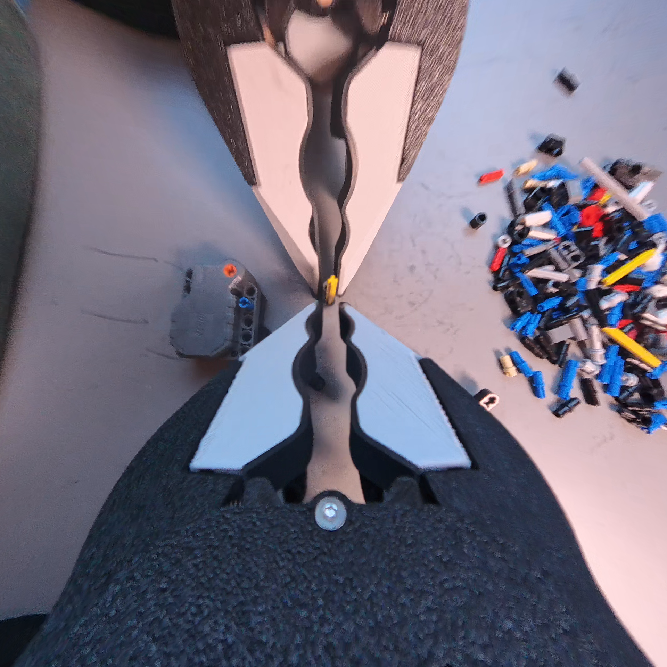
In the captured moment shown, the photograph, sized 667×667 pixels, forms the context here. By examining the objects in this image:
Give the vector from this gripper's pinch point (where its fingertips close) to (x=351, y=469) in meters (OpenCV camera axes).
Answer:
(0.010, 0.090, 0.002)

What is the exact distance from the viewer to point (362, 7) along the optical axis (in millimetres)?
88

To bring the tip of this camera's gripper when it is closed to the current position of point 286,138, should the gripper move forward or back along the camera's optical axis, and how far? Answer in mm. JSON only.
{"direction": "back", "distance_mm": 45}

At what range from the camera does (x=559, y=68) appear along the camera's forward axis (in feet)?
0.650

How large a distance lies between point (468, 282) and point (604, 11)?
238 millimetres

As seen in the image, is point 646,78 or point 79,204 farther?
point 646,78

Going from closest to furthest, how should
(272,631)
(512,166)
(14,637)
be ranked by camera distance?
1. (272,631)
2. (14,637)
3. (512,166)

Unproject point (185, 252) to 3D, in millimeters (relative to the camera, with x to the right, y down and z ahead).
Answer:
(-88, -48, 166)

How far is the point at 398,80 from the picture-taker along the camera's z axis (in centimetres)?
9.9

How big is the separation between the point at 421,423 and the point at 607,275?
0.616ft

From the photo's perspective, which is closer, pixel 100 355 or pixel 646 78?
pixel 100 355

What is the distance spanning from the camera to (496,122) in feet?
0.622

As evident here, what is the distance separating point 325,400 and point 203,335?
7.3 centimetres

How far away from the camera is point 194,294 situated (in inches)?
5.31

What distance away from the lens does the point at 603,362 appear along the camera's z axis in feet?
0.531

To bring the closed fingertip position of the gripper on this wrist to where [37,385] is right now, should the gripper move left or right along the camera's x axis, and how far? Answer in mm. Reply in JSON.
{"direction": "left", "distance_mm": 160}

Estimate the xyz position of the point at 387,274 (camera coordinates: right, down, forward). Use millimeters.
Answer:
(33, -36, 172)

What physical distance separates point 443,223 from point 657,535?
0.713 ft

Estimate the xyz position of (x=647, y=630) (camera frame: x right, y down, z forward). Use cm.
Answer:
(16.9, 16.0, 15.1)

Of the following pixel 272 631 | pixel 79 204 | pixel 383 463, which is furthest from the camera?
pixel 79 204

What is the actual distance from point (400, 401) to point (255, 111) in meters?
0.113

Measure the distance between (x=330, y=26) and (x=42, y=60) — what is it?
0.682ft

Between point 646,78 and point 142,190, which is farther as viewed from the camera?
point 646,78

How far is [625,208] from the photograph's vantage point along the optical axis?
17.8 centimetres

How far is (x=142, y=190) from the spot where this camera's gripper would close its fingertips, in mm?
137

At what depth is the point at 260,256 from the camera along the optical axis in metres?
0.169

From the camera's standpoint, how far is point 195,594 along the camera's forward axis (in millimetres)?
42
